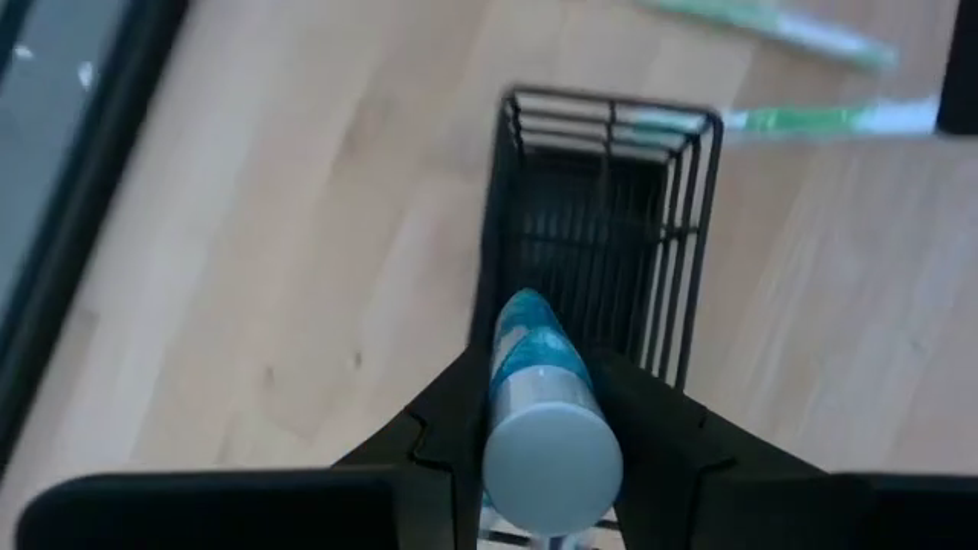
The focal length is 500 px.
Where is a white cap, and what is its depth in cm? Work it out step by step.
Position in the image: (552, 460)
Edge pixels: (483, 469), (621, 469)
Size in the image = 621 − 483 = 138 px
Real size ≈ 2.0 cm
Depth = focal length × real size / size in the image = 500 × 2.0 / 138 = 7.2 cm
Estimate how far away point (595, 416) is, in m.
0.072
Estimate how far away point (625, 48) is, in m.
0.259
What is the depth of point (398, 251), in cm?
26.7
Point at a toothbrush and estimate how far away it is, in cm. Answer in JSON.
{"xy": [827, 38], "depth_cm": 25.0}
